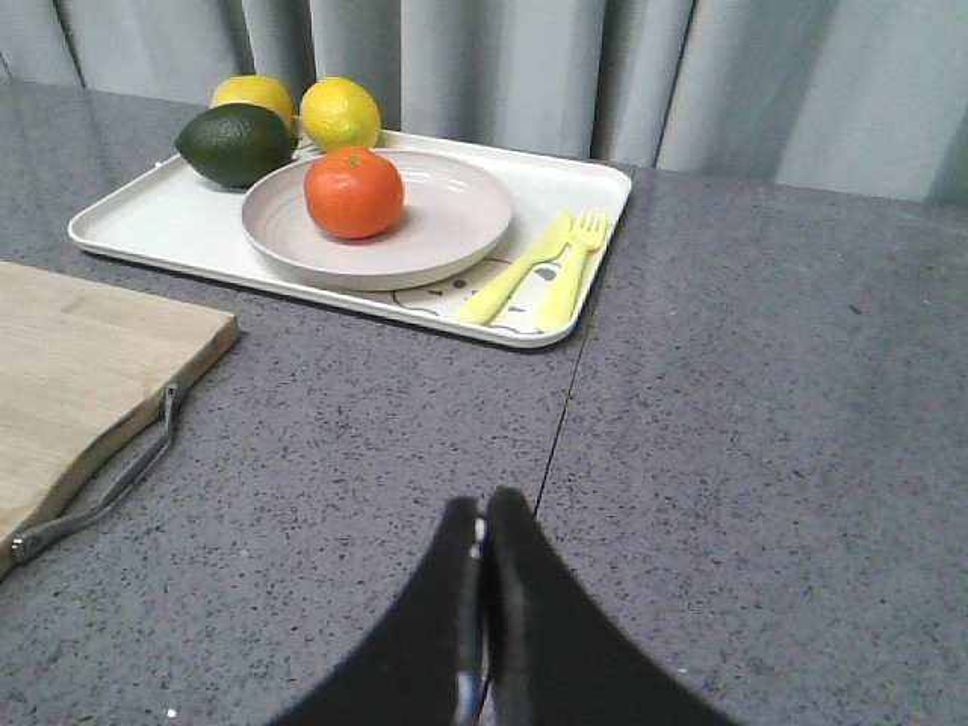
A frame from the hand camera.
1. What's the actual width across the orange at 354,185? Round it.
3 inches.
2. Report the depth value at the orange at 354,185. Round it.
20 inches.
